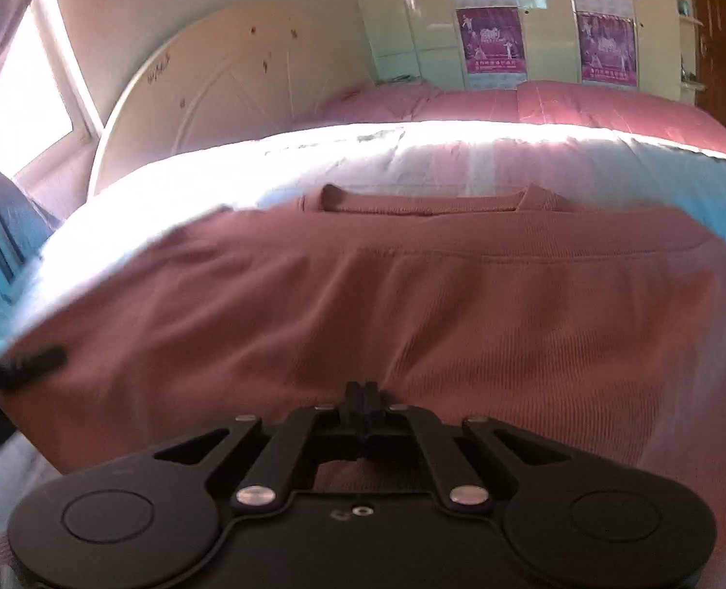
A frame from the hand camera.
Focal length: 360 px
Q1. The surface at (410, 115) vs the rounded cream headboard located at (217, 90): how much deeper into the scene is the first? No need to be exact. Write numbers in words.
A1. three hundred ninety-three millimetres

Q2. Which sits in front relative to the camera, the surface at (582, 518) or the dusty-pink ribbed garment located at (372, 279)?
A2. the surface at (582, 518)

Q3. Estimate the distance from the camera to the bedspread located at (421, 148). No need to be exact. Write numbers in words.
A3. three hundred fifty-four millimetres

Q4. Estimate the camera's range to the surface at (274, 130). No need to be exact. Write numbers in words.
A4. one thousand two hundred sixty-seven millimetres

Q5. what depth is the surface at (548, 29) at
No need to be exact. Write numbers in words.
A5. one thousand five hundred ninety-seven millimetres

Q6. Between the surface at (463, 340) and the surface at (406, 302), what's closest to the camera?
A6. the surface at (463, 340)

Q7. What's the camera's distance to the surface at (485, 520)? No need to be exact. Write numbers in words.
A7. forty-nine millimetres

